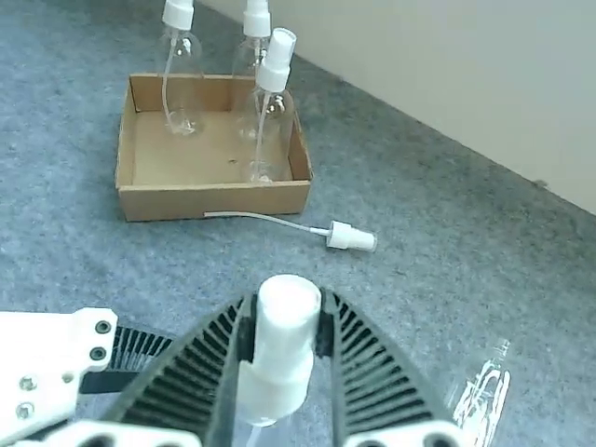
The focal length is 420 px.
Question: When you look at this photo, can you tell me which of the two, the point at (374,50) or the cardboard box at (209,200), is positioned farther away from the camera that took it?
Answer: point at (374,50)

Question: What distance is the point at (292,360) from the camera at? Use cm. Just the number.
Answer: 13.0

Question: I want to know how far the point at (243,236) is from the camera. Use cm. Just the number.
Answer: 35.7

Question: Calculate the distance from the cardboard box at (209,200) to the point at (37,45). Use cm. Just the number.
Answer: 31.3

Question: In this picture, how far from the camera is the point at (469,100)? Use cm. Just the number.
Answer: 45.4

